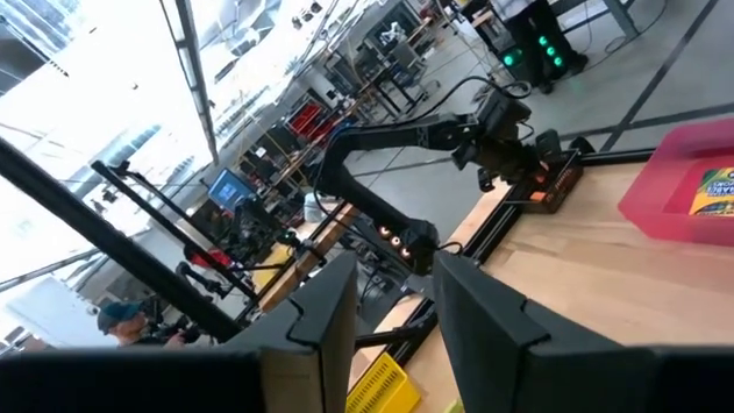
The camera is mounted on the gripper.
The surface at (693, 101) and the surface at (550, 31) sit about 1.6 m from each other.
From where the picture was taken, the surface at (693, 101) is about 2.1 m away.
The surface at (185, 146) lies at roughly 4.4 m from the camera.
